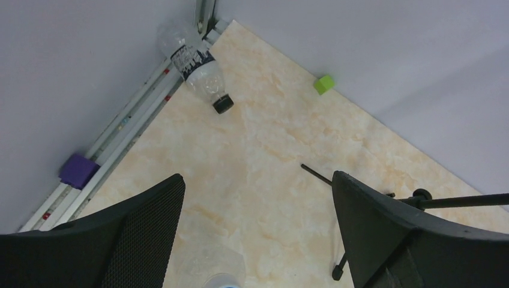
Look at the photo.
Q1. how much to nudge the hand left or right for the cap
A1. left: 5.5 centimeters

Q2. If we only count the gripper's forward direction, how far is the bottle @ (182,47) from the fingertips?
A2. 28.1 centimeters

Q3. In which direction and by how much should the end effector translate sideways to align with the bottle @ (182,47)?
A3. left: 11.5 centimeters

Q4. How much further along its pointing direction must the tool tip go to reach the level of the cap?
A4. 22.5 centimeters

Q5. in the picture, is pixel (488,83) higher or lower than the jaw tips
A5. higher

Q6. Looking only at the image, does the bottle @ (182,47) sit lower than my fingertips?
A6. no

